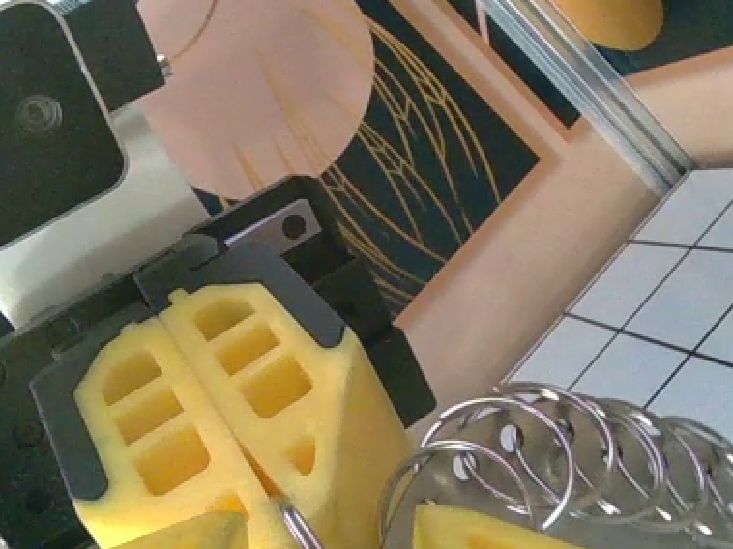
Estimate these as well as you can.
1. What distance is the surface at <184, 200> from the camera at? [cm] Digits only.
17.7
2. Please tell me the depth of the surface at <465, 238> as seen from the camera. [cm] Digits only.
83.0
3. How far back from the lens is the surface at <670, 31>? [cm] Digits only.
69.2
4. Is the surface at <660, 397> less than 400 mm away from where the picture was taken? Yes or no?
no
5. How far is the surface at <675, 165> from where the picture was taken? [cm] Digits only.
84.5
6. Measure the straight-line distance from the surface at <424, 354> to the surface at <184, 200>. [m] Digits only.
0.671
